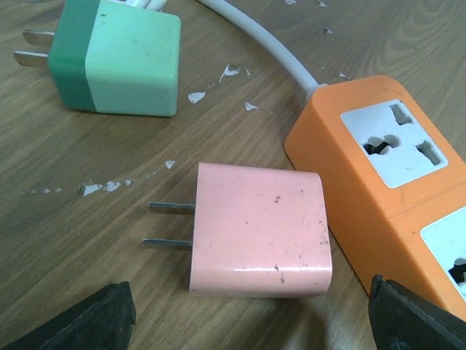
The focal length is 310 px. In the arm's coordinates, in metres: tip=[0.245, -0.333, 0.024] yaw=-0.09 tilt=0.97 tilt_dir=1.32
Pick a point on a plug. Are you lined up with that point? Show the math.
Plug: pixel (112, 58)
Where the gripper would land, going straight down: (252, 301)
Offset right in the picture ≈ -0.053 m
Offset up in the picture ≈ 0.081 m
Picture right, in the arm's axes = (cos(yaw), sin(yaw)) = (cos(-0.09), sin(-0.09)) = (0.996, -0.090)
Picture up, in the arm's axes = (-sin(yaw), cos(yaw)) = (0.090, 0.996)
Move = offset right * picture right + offset up * picture up = -0.053 * (0.996, -0.090) + 0.081 * (0.090, 0.996) = (-0.045, 0.085) m
Goal = tip + move = (0.245, -0.333) + (-0.045, 0.085) = (0.200, -0.248) m
Distance to move = sqrt((-0.045)^2 + 0.085^2) = 0.096 m
Lined up (within 0.02 m)? 0.096 >= 0.02, so no
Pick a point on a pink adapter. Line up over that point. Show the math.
Pink adapter: pixel (260, 245)
Where the gripper would land, going straight down: (252, 301)
Offset right in the picture ≈ 0.000 m
Offset up in the picture ≈ 0.014 m
Picture right, in the arm's axes = (cos(yaw), sin(yaw)) = (cos(-0.09), sin(-0.09)) = (0.996, -0.090)
Picture up, in the arm's axes = (-sin(yaw), cos(yaw)) = (0.090, 0.996)
Move = offset right * picture right + offset up * picture up = 0.000 * (0.996, -0.090) + 0.014 * (0.090, 0.996) = (0.001, 0.014) m
Goal = tip + move = (0.245, -0.333) + (0.001, 0.014) = (0.246, -0.319) m
Distance to move = sqrt(0.001^2 + 0.014^2) = 0.014 m
Lined up before moving (within 0.02 m)? 0.014 < 0.02, so yes
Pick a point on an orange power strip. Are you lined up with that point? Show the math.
Orange power strip: pixel (413, 219)
Where the gripper would land, going straight down: (252, 301)
Offset right in the picture ≈ 0.050 m
Offset up in the picture ≈ 0.024 m
Picture right, in the arm's axes = (cos(yaw), sin(yaw)) = (cos(-0.09), sin(-0.09)) = (0.996, -0.090)
Picture up, in the arm's axes = (-sin(yaw), cos(yaw)) = (0.090, 0.996)
Move = offset right * picture right + offset up * picture up = 0.050 * (0.996, -0.090) + 0.024 * (0.090, 0.996) = (0.052, 0.019) m
Goal = tip + move = (0.245, -0.333) + (0.052, 0.019) = (0.297, -0.314) m
Distance to move = sqrt(0.052^2 + 0.019^2) = 0.055 m
Lined up (within 0.02 m)? 0.055 >= 0.02, so no
